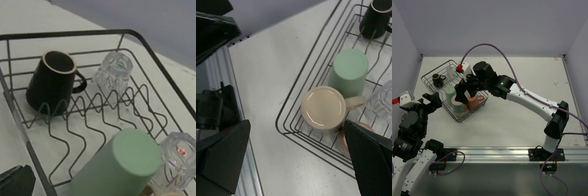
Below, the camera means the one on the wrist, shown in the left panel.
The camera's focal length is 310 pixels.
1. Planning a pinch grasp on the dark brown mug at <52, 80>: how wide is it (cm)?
Something like 5.9 cm.
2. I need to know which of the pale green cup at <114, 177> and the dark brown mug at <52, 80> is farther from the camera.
My answer is the dark brown mug.
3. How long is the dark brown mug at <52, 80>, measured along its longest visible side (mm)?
Approximately 92 mm.
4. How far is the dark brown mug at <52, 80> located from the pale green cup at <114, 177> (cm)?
approx 17.8 cm
